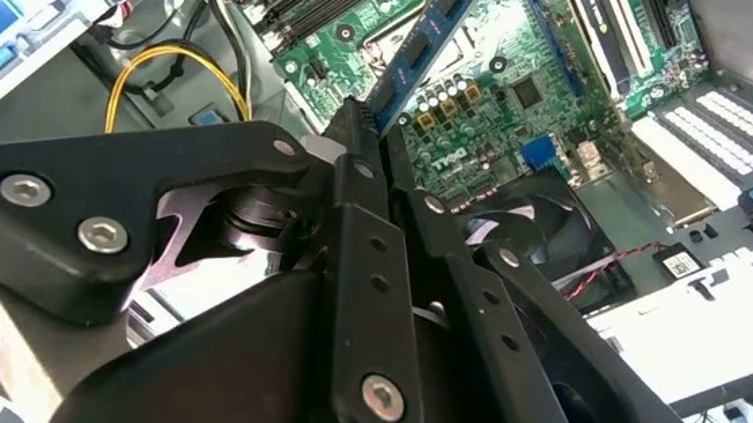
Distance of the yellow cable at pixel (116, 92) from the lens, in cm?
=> 31.3
